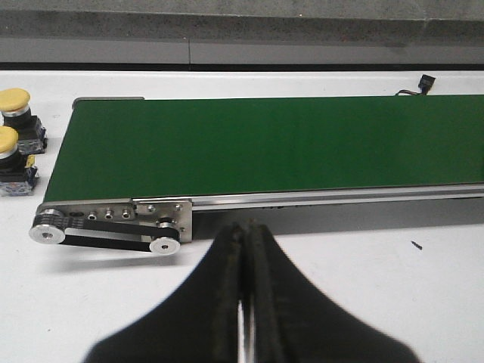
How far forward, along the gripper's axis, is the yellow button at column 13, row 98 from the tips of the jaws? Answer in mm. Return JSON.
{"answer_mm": 324}
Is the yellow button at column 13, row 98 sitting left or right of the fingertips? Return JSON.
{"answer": "left"}
